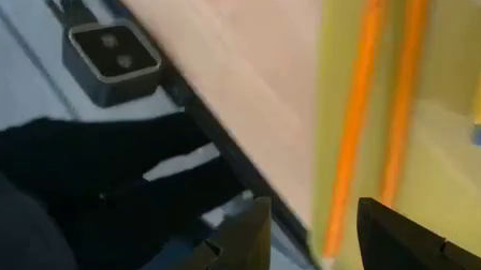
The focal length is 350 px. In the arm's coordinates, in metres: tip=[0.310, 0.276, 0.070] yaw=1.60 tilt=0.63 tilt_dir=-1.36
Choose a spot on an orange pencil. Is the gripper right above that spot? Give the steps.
Orange pencil: pixel (372, 20)
Where the gripper would land: (397, 136)
Gap right in the picture ≈ -0.018 m
Gap up in the picture ≈ 0.050 m
Picture right, in the arm's axes = (cos(yaw), sin(yaw)) = (cos(1.60), sin(1.60)) = (-0.029, 1.000)
Picture up, in the arm's axes = (-sin(yaw), cos(yaw)) = (-1.000, -0.029)
Move = gap right · picture right + gap up · picture up = -0.018 · (-0.029, 1.000) + 0.050 · (-1.000, -0.029) = (-0.049, -0.019) m
New position = tip + move = (0.310, 0.276) + (-0.049, -0.019) = (0.261, 0.257) m
Length of the move = √((-0.049)² + (-0.019)²) = 0.053 m
Lined up (within 0.02 m)? 0.053 ≥ 0.02, so no
